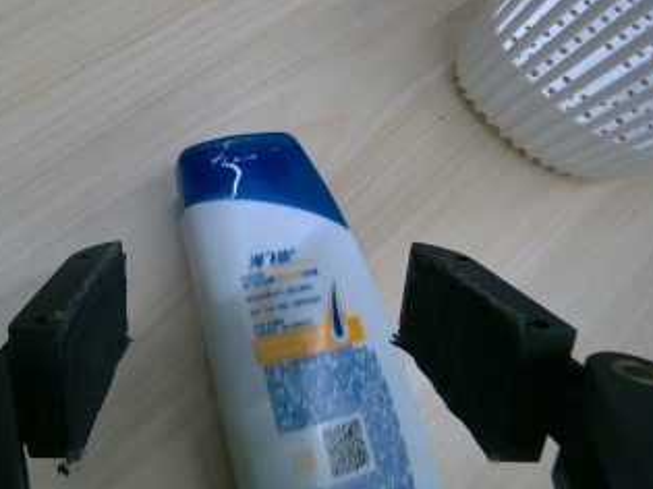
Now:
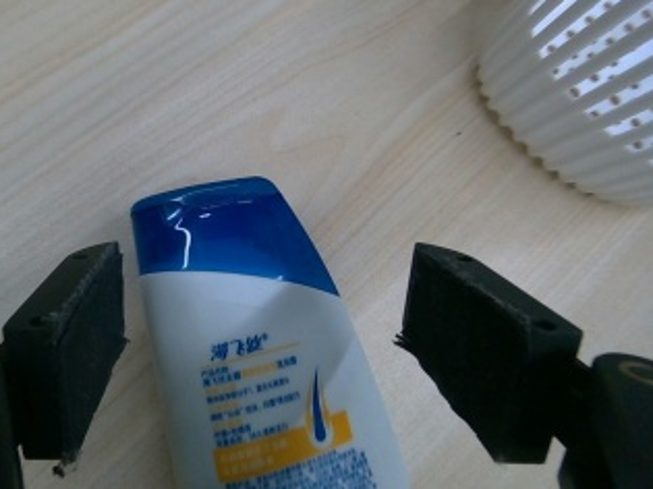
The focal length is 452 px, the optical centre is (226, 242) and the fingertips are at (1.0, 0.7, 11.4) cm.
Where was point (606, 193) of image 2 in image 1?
[565, 165]
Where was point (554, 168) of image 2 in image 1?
[521, 146]
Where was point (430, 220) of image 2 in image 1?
[420, 187]
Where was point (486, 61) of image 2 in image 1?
[461, 58]
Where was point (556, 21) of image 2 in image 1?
[516, 18]
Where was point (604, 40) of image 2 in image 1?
[554, 30]
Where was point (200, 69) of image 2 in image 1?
[226, 60]
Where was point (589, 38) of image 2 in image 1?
[542, 29]
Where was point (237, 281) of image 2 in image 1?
[272, 208]
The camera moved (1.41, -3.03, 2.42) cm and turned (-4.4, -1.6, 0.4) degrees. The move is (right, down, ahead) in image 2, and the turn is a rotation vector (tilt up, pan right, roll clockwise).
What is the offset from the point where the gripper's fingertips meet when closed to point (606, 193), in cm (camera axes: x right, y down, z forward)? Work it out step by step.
In image 1: (565, 165)
Lens distortion: small
Without the rotation = (565, 165) rotated by (4.4, 1.6, -0.4) degrees = (590, 124)
Disparity in y = 124 - 193 = -69 px
Pixels from centre = 124 - 242 = -118 px
Depth = (focal length * move down - pixels from centre * move ahead) / disparity = (452 * (-3.03) - (-118) * 2.42) / (-69) = (-1369.56 - (-285.56)) / (-69) = -1084 / (-69) = 15.7 cm
Right of the camera ~ 13.4 cm
Down from the camera ~ -1.7 cm
From the fingertips = (right, down, depth) - fingertips = (13.4, -1.7, 15.7) - (1.0, 0.7, 11.4) = (12.4, -2.4, 4.3) cm
Would the fingertips close on that exact spot? no
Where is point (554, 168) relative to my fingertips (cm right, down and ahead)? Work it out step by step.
In image 1: (521, 146)
Lens distortion: small
Without the rotation = (521, 146) rotated by (4.4, 1.6, -0.4) degrees = (545, 105)
Disparity in y = 105 - 168 = -63 px
Pixels from centre = 105 - 242 = -137 px
Depth = (focal length * move down - pixels from centre * move ahead) / disparity = (452 * (-3.03) - (-137) * 2.42) / (-63) = (-1369.56 - (-331.54)) / (-63) = -1038.02 / (-63) = 16.5 cm
Right of the camera = (x - centre x) * depth / focal length = (554 - 226) * 16.5 / 452 = 12.0 cm
Down from the camera = (y - centre y) * depth / focal length = (168 - 242) * 16.5 / 452 = -2.7 cm
From the fingertips = (right, down, depth) - fingertips = (12.0, -2.7, 16.5) - (1.0, 0.7, 11.4) = (11.0, -3.4, 5.1) cm
Would the fingertips close on that exact spot? no
